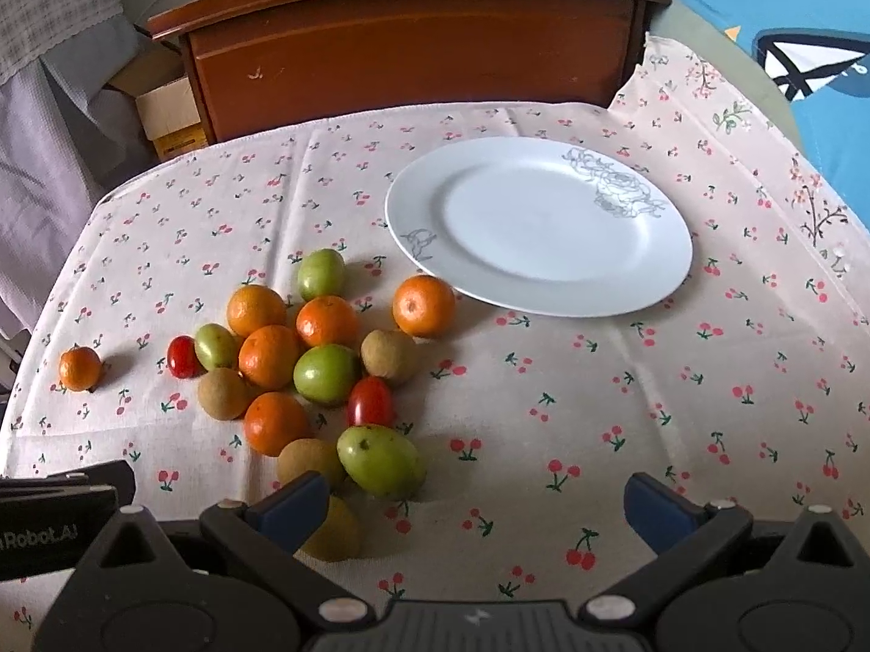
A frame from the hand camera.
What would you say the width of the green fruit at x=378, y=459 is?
The estimated width of the green fruit at x=378, y=459 is 3.7 centimeters.
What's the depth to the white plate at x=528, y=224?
The white plate at x=528, y=224 sits 28.9 centimeters from the camera.
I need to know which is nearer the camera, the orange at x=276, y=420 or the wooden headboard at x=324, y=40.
Between the orange at x=276, y=420 and the wooden headboard at x=324, y=40, the one closer to the camera is the orange.
